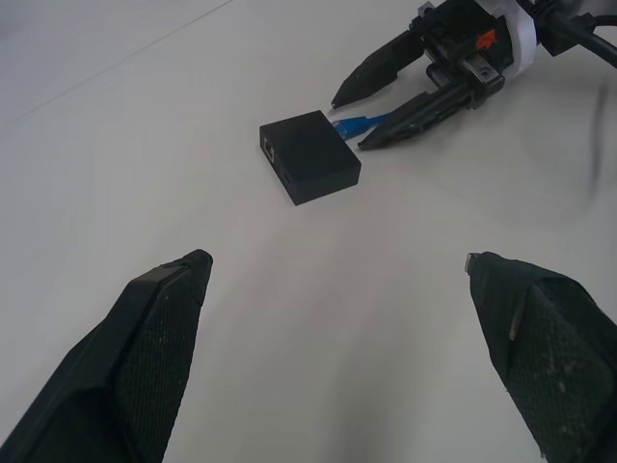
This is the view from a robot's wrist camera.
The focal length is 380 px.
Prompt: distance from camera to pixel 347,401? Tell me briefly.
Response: The estimated depth of pixel 347,401 from the camera is 0.166 m.

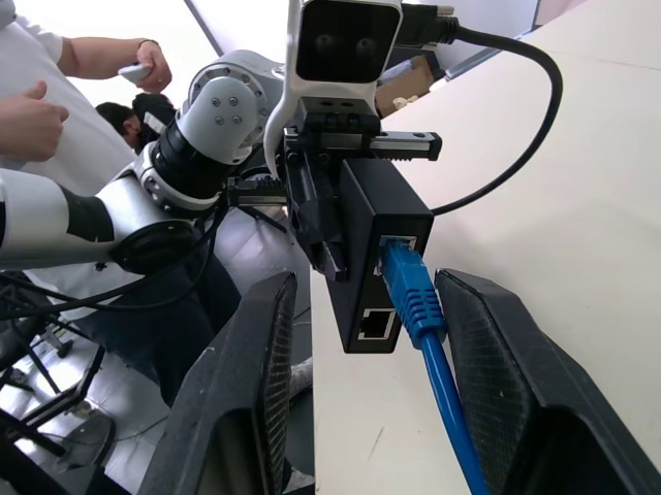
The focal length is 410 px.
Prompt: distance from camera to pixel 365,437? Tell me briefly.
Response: The estimated depth of pixel 365,437 from the camera is 0.243 m.

